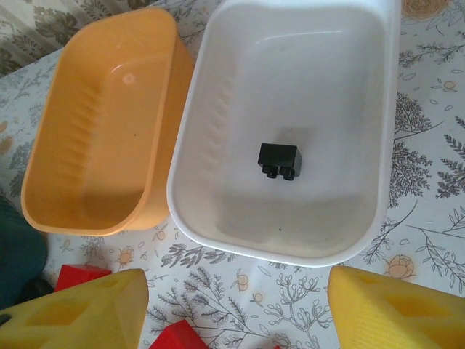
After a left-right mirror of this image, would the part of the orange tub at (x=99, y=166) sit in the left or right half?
Right
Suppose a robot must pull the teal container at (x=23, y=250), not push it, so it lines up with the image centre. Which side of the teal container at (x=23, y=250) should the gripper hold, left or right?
Right
